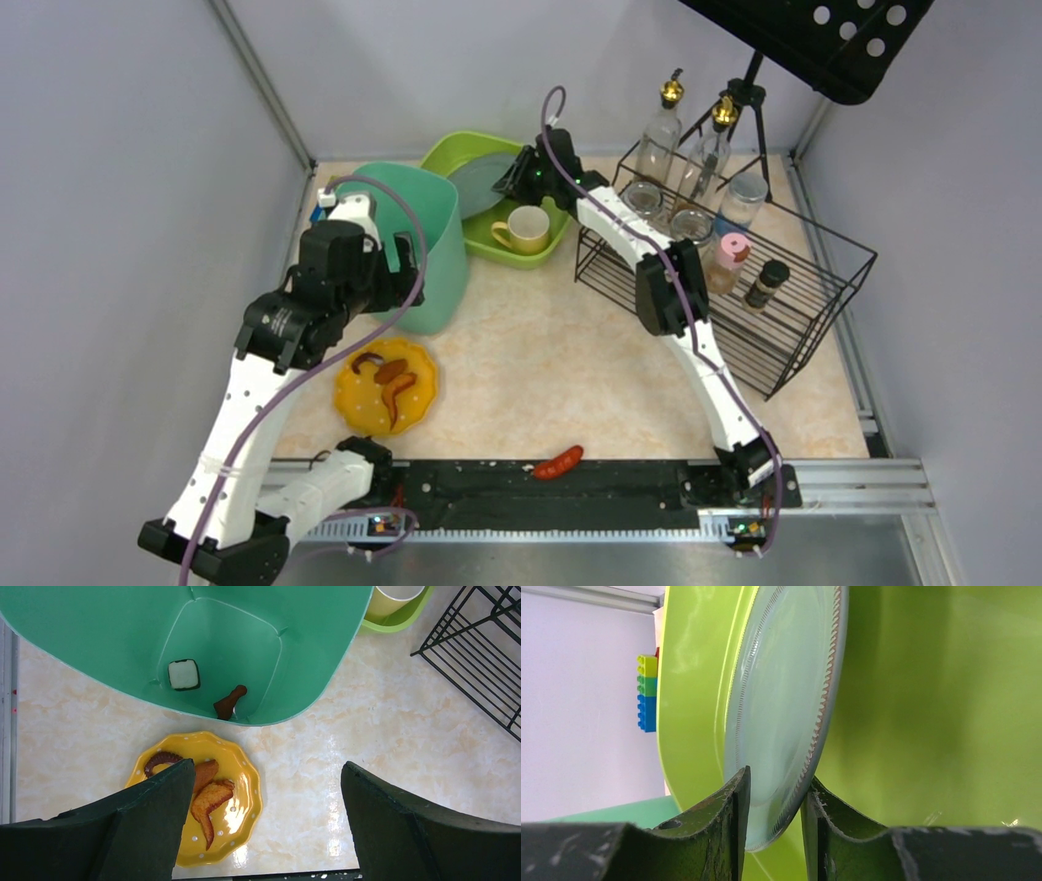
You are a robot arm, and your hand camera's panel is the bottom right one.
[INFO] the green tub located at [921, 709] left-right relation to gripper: Right.
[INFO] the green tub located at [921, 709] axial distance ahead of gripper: 3.3 cm.
